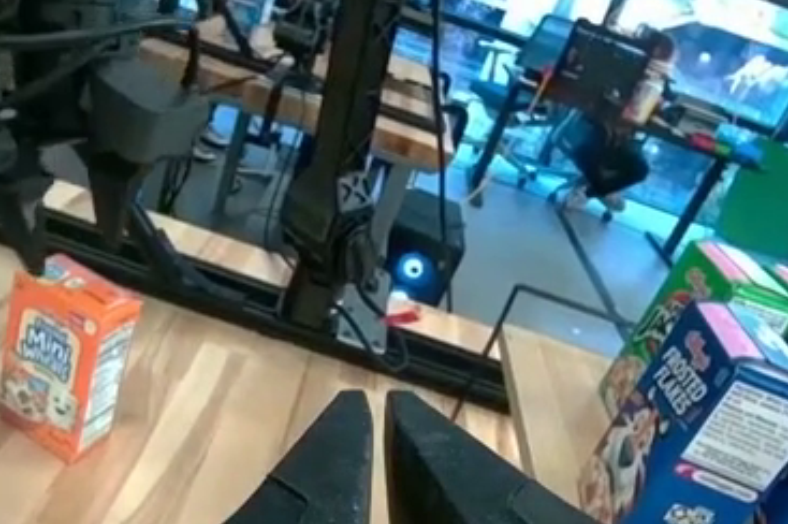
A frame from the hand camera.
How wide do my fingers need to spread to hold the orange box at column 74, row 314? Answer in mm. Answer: ~80 mm.
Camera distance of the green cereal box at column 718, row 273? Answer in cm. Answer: ~40.0 cm.
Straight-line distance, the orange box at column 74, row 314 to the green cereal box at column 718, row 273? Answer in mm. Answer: ~387 mm.
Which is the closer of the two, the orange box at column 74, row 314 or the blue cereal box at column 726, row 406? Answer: The blue cereal box.
